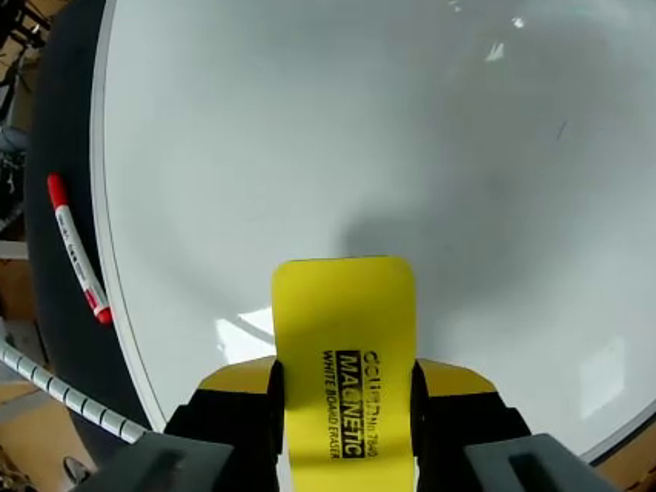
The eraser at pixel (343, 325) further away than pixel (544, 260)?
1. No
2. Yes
1

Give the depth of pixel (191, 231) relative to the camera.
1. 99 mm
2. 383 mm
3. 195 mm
3

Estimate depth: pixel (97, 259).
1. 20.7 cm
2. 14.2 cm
1

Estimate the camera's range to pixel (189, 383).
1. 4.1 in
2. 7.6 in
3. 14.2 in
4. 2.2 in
2

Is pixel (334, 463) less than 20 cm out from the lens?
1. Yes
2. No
1

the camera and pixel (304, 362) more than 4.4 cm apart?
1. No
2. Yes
2

